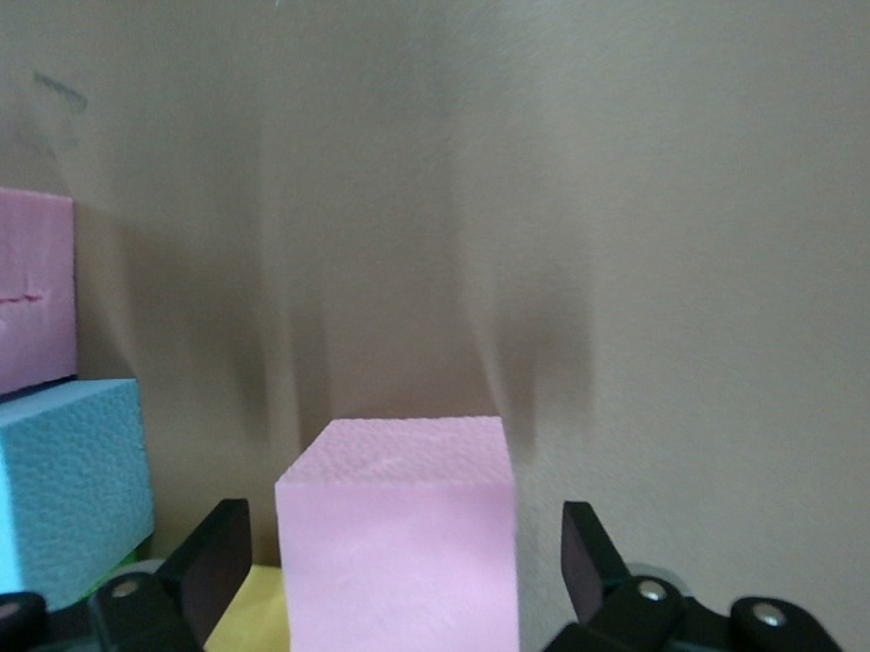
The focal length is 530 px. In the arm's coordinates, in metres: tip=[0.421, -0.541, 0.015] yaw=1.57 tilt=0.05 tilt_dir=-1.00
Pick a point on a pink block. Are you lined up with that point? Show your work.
Pink block: at (397, 534)
Spot straight below the gripper: (406, 530)
Gap right in the image ≈ 0.002 m
Gap up in the image ≈ 0.015 m
Image right, in the arm's axes = (cos(yaw), sin(yaw)) = (cos(1.57), sin(1.57)) = (0.001, 1.000)
Image up, in the arm's axes = (-sin(yaw), cos(yaw)) = (-1.000, 0.001)
Move = gap right · image right + gap up · image up = 0.002 · (0.001, 1.000) + 0.015 · (-1.000, 0.001) = (-0.015, 0.002) m
New position = tip + move = (0.421, -0.541) + (-0.015, 0.002) = (0.406, -0.539) m
Distance to move = √((-0.015)² + 0.002²) = 0.015 m
Lined up (within 0.02 m)? 0.015 < 0.02, so yes
